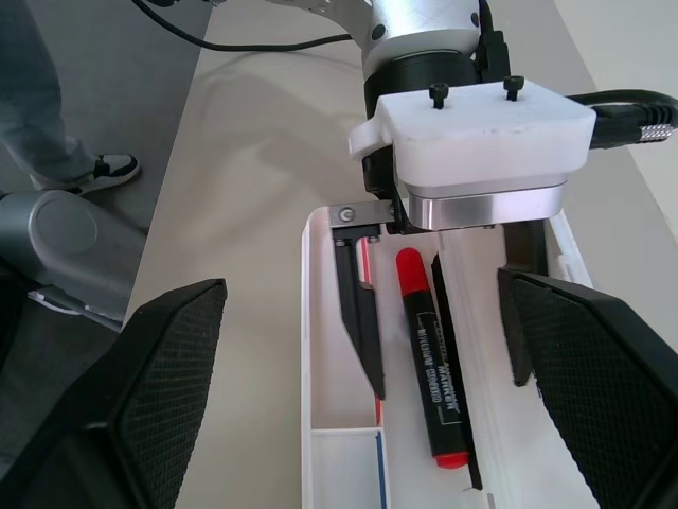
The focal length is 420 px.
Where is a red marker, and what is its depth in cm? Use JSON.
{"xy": [443, 416], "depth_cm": 21.6}
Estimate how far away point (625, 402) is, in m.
0.06
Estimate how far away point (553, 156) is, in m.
0.10
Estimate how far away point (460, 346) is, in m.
0.24
